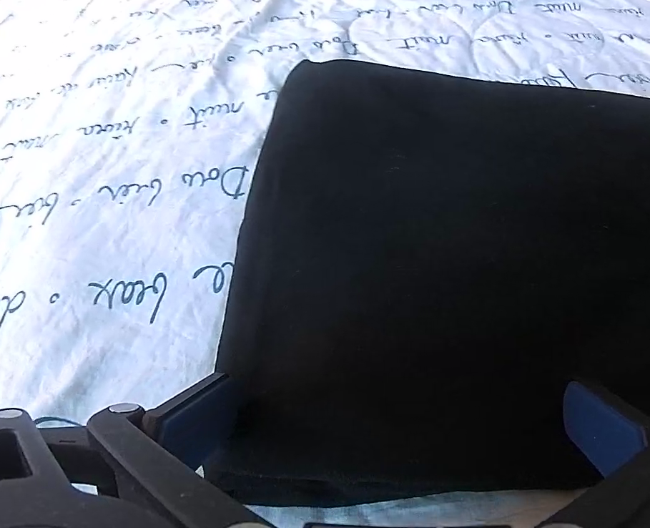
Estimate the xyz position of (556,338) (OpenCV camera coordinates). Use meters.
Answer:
(0.074, 0.024, 0.158)

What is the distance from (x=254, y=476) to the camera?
0.14 m

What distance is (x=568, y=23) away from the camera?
0.35m

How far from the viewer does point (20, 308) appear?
20.9cm

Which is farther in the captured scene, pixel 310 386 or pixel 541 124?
pixel 541 124

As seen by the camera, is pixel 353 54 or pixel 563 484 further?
pixel 353 54

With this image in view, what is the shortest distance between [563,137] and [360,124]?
0.311 ft

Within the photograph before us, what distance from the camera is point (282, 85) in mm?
311

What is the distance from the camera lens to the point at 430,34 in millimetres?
348

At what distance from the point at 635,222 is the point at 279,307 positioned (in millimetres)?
139

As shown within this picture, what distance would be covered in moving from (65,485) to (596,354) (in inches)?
5.99

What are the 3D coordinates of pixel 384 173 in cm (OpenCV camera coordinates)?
(2.4, -3.8, 21.8)

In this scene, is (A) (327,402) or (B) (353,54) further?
(B) (353,54)

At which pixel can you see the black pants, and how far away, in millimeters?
(508, 264), 178 millimeters

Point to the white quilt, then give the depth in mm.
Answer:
(57,178), 271 mm

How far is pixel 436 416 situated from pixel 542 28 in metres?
0.32

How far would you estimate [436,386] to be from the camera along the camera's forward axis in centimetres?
15.3

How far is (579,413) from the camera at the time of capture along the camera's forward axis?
118mm

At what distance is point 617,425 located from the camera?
0.315 feet
